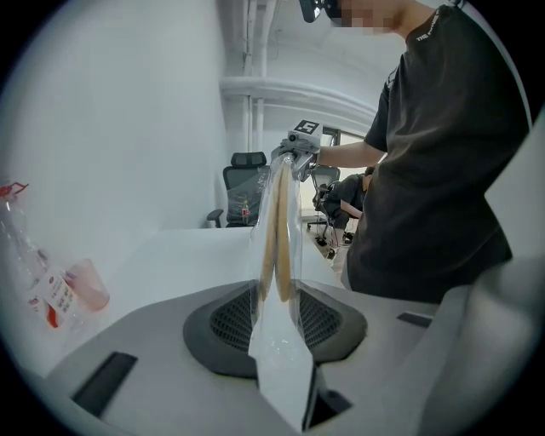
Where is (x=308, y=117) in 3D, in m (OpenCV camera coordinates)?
(0.596, -1.685, 1.827)

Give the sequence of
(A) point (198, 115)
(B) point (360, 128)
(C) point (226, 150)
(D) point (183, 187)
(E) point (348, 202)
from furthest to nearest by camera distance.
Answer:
(B) point (360, 128) → (C) point (226, 150) → (E) point (348, 202) → (A) point (198, 115) → (D) point (183, 187)

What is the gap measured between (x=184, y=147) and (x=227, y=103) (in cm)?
157.4

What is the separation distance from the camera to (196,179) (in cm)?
82.1

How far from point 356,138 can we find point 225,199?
292.9 centimetres

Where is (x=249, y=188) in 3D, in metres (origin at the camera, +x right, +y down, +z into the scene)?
(-0.239, -0.277, 1.224)

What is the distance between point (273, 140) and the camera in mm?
1831

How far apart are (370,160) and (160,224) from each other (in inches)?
33.53

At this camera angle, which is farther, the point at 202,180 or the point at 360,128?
the point at 360,128

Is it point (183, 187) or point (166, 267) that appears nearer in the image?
point (166, 267)

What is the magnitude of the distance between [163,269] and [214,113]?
1500 mm

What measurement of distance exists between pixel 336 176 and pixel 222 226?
79.02 inches

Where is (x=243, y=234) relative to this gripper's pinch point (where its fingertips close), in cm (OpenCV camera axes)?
(-11.8, 1.1, 34.3)

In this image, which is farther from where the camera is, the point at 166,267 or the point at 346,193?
the point at 346,193

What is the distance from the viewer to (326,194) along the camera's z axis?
5.821 feet

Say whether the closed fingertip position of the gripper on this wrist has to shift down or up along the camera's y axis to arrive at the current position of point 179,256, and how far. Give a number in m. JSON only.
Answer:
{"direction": "down", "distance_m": 0.063}

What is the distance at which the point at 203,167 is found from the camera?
3.070 ft

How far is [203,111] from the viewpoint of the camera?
79.2 cm

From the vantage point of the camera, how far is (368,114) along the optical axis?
1598 mm

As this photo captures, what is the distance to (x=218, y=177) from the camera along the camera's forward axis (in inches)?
54.35

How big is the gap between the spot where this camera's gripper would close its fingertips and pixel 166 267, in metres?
0.34

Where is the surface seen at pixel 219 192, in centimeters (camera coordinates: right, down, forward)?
(-63.8, -29.3, 143.1)

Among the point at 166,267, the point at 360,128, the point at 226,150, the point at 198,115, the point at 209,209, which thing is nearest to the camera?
the point at 166,267

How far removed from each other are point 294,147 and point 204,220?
3.081ft

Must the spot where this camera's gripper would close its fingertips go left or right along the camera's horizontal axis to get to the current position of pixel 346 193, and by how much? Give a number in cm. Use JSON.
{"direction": "right", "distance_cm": 78.4}

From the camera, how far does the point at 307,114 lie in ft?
5.90

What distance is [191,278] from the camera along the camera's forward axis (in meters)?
0.25
